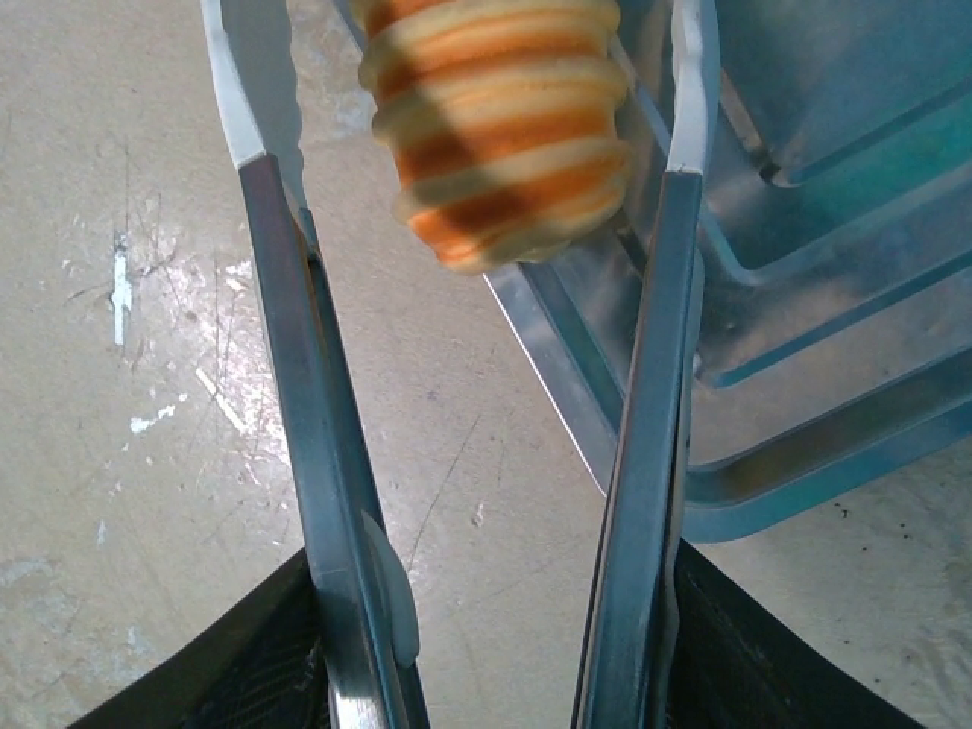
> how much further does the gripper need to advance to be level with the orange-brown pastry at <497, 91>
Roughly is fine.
approximately 76 mm
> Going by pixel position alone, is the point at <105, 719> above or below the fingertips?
below
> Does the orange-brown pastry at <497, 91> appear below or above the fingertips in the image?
above
